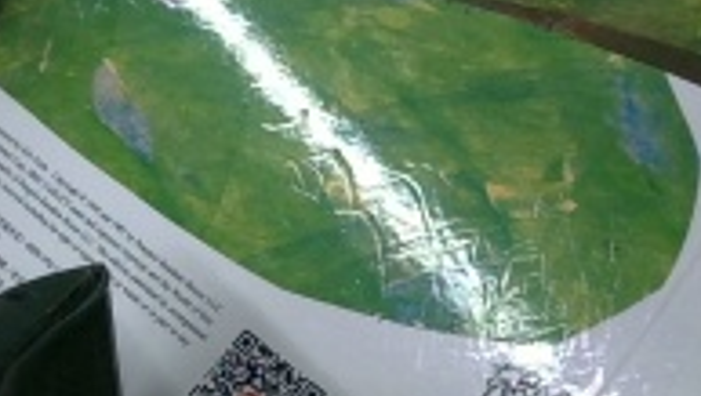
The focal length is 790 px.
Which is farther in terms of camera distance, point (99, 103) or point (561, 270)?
point (99, 103)

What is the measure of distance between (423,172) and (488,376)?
2.6cm

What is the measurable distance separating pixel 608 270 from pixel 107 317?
0.054 m

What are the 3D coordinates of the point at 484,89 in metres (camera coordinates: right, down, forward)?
(0.017, -0.014, 0.099)

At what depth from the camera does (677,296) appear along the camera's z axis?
82 mm

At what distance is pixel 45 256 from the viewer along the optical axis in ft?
0.337

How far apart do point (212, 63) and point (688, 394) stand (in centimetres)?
7.3

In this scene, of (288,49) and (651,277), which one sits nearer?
(651,277)

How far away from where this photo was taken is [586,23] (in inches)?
3.97

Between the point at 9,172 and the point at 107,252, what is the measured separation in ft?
0.069

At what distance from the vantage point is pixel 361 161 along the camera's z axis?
98 mm

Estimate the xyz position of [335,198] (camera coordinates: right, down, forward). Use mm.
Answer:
(-2, 0, 96)

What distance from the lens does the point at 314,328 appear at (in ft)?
0.293

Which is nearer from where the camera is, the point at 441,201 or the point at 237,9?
the point at 441,201

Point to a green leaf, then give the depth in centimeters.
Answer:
(390, 89), 10.2 centimeters

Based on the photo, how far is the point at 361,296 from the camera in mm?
90

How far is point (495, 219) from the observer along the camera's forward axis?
3.57 inches

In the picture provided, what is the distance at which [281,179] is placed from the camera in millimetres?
99
